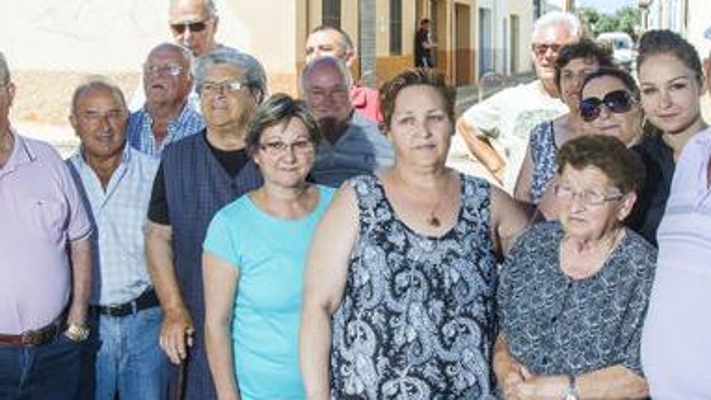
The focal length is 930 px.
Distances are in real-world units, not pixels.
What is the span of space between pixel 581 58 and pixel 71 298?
2.12 meters

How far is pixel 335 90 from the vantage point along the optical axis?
152 inches

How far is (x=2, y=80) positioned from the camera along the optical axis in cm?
300

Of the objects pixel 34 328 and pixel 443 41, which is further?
pixel 443 41

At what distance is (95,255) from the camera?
3.36 m

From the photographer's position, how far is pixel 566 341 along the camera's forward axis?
2.46 m

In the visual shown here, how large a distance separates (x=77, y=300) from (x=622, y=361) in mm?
1770

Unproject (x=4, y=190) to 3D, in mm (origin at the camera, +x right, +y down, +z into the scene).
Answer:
(-1111, -32, 2969)

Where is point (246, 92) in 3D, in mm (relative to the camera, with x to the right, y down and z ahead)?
(-383, -381, 3265)

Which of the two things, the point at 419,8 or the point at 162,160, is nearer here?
the point at 162,160

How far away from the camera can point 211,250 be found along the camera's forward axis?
2856 mm

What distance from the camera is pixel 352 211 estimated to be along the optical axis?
102 inches

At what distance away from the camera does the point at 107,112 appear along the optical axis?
345cm

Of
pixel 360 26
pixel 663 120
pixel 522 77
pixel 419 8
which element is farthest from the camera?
pixel 522 77

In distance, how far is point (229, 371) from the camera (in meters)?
2.90

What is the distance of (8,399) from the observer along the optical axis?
3.02 metres

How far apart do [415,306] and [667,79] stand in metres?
1.12

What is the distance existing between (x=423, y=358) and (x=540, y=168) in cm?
124

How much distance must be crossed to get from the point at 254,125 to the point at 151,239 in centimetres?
74

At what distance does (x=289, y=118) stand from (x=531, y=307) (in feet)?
2.99

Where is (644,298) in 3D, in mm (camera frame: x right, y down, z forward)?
(756, 255, 2461)

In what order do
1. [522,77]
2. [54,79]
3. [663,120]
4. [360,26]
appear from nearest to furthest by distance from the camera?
[663,120]
[54,79]
[360,26]
[522,77]

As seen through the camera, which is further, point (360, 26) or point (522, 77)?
point (522, 77)
